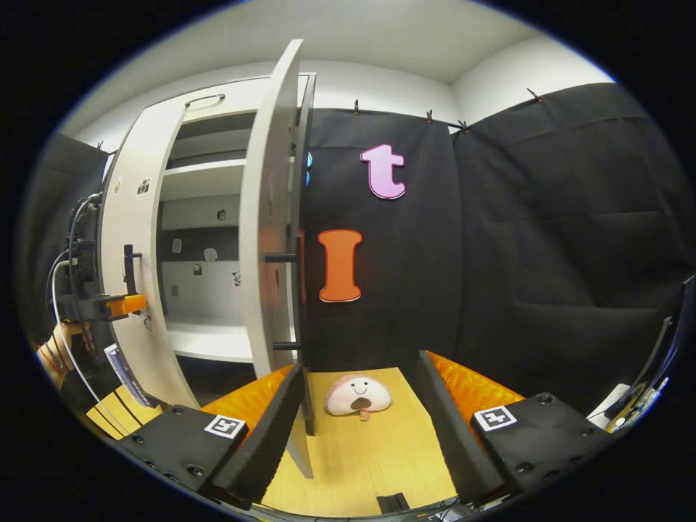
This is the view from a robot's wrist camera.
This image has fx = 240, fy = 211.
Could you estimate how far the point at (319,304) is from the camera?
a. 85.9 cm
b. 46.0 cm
a. 85.9 cm
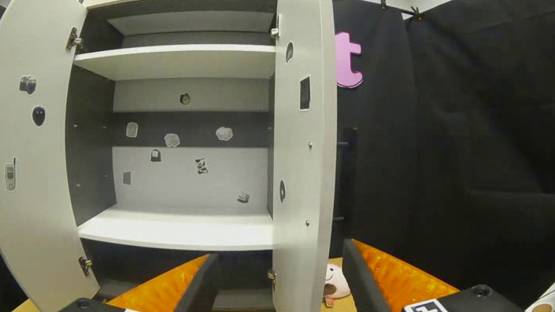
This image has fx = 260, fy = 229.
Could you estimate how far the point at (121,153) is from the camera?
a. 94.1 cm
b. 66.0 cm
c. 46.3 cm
b. 66.0 cm
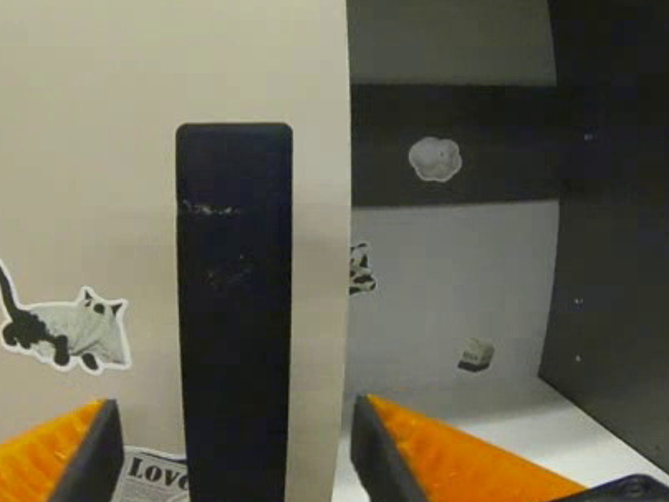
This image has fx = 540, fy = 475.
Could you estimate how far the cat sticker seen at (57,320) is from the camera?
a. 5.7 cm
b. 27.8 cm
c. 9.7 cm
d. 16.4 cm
d. 16.4 cm
